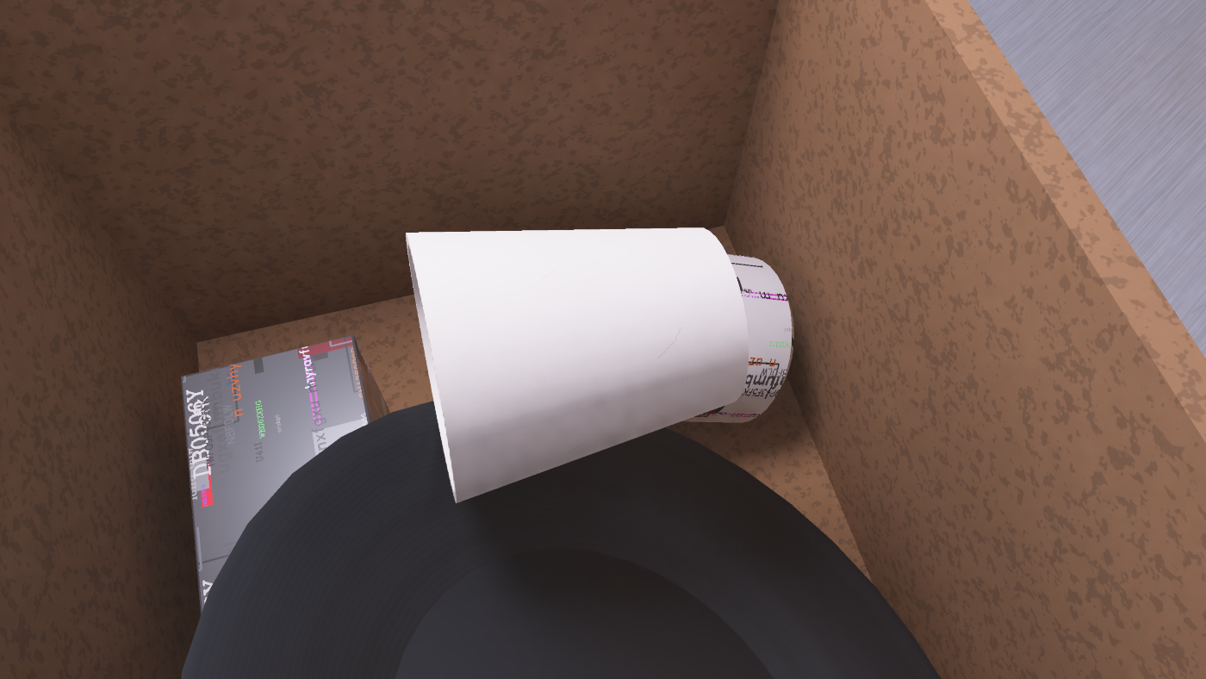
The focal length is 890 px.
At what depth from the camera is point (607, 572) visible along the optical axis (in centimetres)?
28.1

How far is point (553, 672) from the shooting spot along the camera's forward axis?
0.245 m

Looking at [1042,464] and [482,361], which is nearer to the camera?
[482,361]

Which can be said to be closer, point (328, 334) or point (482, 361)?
point (482, 361)

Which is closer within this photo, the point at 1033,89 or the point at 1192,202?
the point at 1192,202

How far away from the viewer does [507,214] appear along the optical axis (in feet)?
1.369

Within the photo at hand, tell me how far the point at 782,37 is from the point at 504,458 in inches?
8.68

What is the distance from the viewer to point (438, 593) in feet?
0.809

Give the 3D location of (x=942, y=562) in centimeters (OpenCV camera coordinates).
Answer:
(12.3, 8.0, 32.0)

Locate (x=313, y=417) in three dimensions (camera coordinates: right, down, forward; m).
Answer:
(-0.111, 0.030, 0.338)

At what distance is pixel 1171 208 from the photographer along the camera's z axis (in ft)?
1.619

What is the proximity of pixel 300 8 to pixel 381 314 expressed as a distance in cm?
18.5

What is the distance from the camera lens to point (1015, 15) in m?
0.563

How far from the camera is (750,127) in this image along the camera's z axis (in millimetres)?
406

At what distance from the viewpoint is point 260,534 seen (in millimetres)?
214

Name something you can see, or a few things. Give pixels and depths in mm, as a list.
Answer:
- cup (571, 341): 214 mm

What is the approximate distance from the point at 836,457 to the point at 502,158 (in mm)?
198

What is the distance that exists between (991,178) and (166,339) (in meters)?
0.341
